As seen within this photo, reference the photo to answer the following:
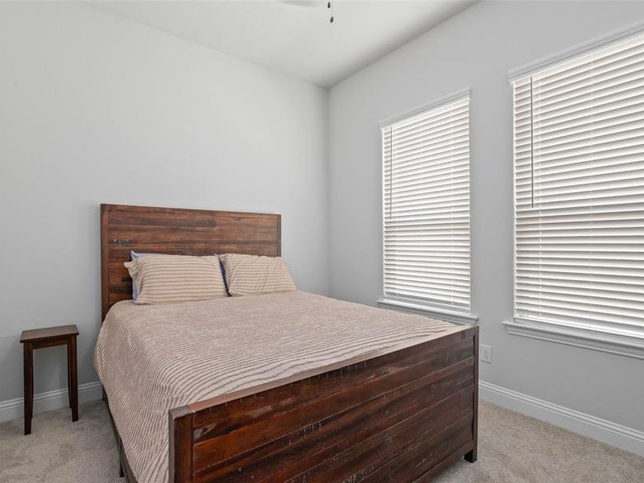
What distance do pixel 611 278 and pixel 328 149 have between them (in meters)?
2.77

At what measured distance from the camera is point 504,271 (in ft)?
7.77

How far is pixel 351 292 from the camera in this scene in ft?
11.8

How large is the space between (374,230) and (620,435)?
2128mm

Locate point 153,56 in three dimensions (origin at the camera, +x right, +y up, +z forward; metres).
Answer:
(-1.36, 1.48, 2.68)

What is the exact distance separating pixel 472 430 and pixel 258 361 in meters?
1.24

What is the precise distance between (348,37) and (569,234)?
87.8 inches

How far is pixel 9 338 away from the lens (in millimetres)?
2103

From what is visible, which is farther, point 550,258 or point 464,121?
point 464,121

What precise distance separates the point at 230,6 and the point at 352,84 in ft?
4.80

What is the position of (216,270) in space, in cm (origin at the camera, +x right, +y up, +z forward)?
(-81, -23, 260)

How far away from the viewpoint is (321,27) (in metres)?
2.73

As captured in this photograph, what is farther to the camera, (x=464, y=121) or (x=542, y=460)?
(x=464, y=121)

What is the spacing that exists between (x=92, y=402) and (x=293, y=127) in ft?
9.70

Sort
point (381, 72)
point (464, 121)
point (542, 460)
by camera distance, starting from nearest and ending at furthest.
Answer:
1. point (542, 460)
2. point (464, 121)
3. point (381, 72)

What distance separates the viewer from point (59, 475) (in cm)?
157

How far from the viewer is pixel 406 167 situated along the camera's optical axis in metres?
3.05

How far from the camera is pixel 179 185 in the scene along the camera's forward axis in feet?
9.21

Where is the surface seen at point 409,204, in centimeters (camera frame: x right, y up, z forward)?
(76, 32, 303)

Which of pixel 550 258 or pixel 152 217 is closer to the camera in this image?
pixel 550 258

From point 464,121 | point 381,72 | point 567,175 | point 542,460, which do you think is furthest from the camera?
point 381,72

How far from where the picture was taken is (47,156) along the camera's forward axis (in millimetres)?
2241

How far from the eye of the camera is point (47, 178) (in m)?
2.24
